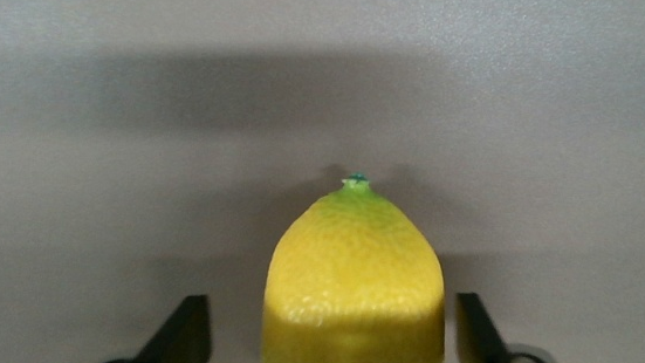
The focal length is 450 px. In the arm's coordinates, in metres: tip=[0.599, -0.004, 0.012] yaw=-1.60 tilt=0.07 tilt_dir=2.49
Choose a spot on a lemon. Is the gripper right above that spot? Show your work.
Lemon: at (354, 315)
Spot straight below the gripper: (333, 303)
Error right in the picture ≈ 0.010 m
Error up in the picture ≈ 0.021 m (as if seen from straight overhead; perspective puts the point's pixel below the landing spot)
Picture right, in the arm's axes = (cos(yaw), sin(yaw)) = (cos(-1.60), sin(-1.60)) = (-0.029, -1.000)
Picture up, in the arm's axes = (-sin(yaw), cos(yaw)) = (1.000, -0.029)
Move = error right × picture right + error up × picture up = 0.010 × (-0.029, -1.000) + 0.021 × (1.000, -0.029) = (0.021, -0.011) m
Goal = tip + move = (0.599, -0.004) + (0.021, -0.011) = (0.620, -0.015) m
Length of the move = √(0.021² + (-0.011)²) = 0.024 m
Lined up (within 0.02 m)? 0.024 ≥ 0.02, so no
